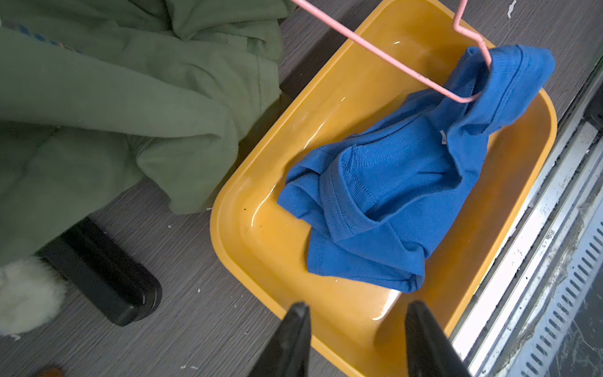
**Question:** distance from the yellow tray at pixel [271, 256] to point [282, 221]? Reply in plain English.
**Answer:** ~1.5 in

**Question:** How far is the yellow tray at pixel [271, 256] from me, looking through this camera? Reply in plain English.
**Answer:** Maybe 13.8 in.

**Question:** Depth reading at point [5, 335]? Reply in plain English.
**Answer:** Maybe 13.5 in.

